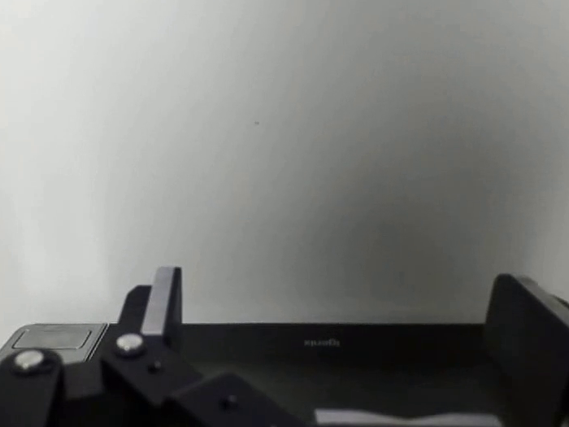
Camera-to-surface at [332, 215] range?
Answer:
0.433 metres.
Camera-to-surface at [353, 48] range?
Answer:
0.393 metres.
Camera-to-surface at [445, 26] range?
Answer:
0.389 metres.
